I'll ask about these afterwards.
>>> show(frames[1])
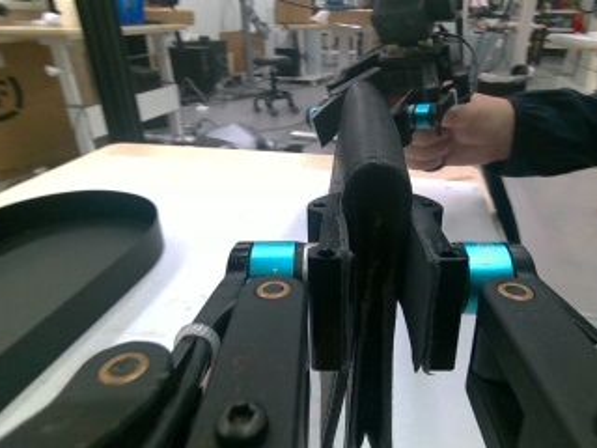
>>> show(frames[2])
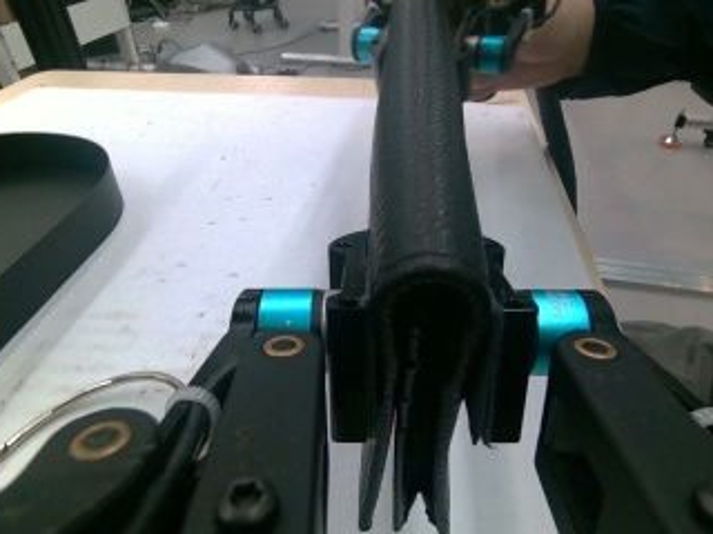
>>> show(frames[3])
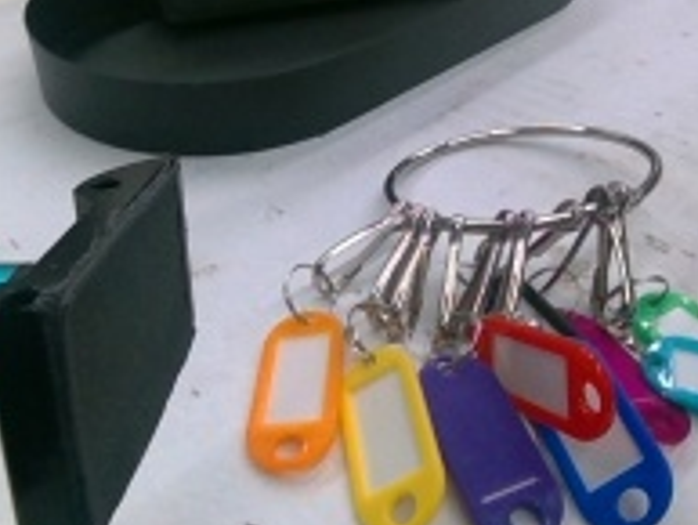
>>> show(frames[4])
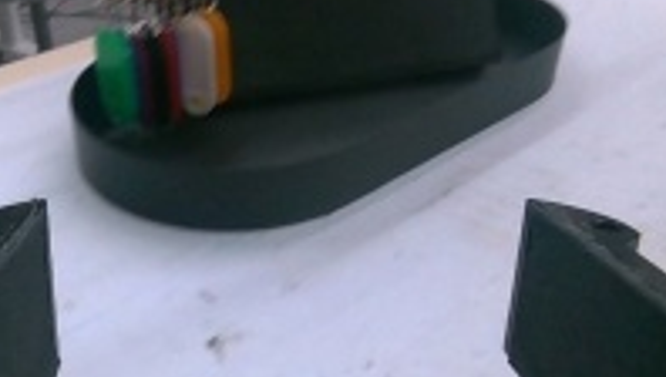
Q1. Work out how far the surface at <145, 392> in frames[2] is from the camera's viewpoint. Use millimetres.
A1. Estimated at 208 mm.

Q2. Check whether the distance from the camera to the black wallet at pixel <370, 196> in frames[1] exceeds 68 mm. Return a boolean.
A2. true

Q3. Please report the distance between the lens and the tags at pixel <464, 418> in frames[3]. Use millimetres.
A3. About 185 mm.

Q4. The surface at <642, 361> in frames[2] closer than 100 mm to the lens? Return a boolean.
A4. true

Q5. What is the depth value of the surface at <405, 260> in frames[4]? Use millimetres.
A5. It's roughly 290 mm from the lens.

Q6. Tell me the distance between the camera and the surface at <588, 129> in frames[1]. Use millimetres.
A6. 337 mm or so.

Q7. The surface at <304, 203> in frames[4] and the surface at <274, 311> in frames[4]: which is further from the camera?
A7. Farther: the surface at <304, 203> in frames[4]

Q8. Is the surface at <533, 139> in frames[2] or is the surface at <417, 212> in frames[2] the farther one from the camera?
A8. That would be the surface at <533, 139> in frames[2].

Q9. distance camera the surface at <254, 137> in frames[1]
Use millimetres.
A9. I'd estimate 2039 mm.

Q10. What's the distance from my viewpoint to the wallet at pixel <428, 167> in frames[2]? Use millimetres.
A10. I'd estimate 94 mm.

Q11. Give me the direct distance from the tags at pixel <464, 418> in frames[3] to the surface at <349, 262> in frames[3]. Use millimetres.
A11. Roughly 71 mm in a straight line.

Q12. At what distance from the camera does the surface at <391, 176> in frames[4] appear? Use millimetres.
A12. The depth is 336 mm.

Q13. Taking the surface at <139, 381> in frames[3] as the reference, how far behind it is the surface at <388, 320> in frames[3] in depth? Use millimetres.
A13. Approximately 127 mm.

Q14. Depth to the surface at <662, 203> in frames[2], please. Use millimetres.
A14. About 1640 mm.

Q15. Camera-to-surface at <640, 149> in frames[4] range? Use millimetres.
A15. Maybe 374 mm.

